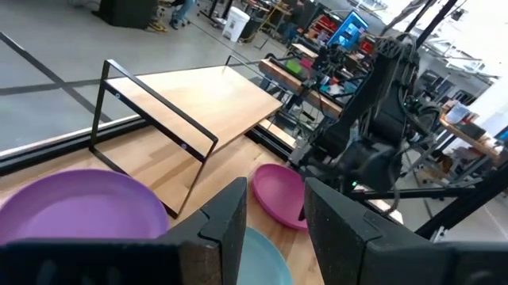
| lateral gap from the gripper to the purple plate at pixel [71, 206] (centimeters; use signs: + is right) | -26.8 |
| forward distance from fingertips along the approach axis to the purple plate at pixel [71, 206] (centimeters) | 20.7 |
